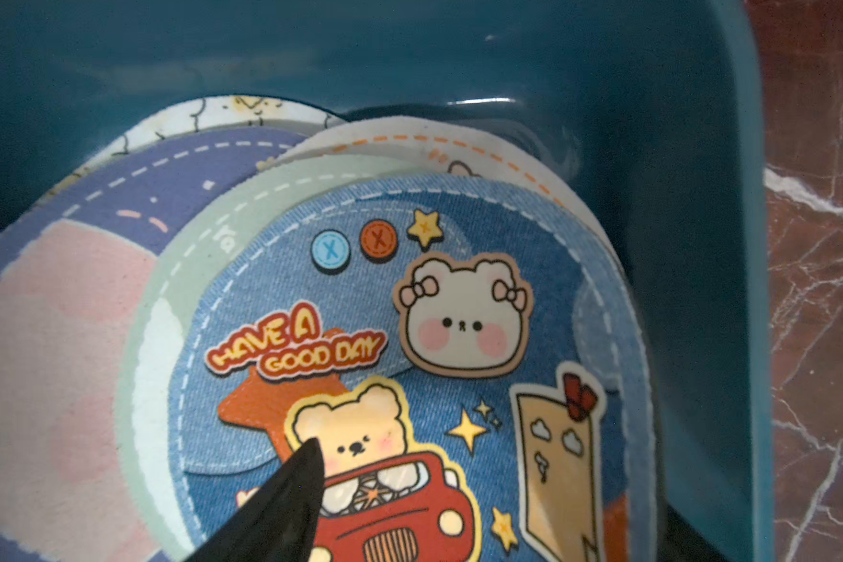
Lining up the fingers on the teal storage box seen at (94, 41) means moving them 104 mm to the left and 101 mm up.
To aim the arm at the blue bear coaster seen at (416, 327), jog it 14 mm to the left and 16 mm up.
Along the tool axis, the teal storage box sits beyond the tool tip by 47 mm.
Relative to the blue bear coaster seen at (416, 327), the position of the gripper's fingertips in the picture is lower.
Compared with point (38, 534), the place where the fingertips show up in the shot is higher.
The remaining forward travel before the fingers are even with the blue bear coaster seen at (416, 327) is 36 mm.
